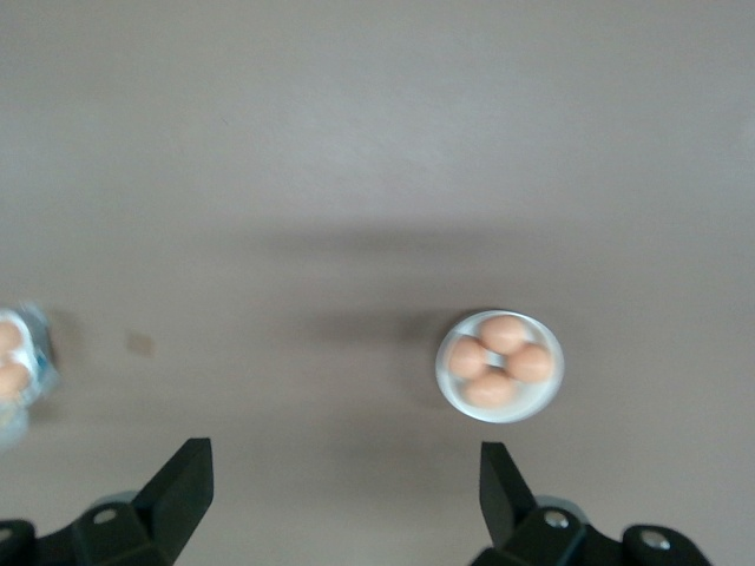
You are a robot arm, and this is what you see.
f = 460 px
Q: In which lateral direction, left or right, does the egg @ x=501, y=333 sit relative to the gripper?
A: right
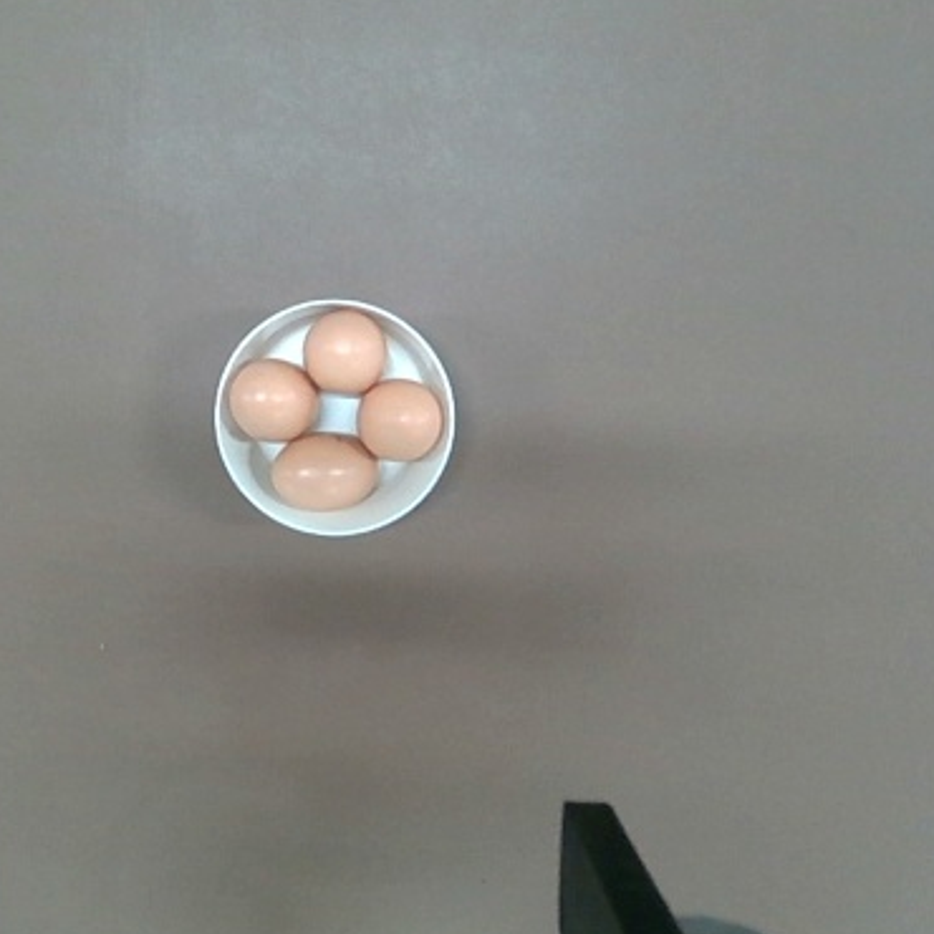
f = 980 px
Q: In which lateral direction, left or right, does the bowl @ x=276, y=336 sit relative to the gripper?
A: left
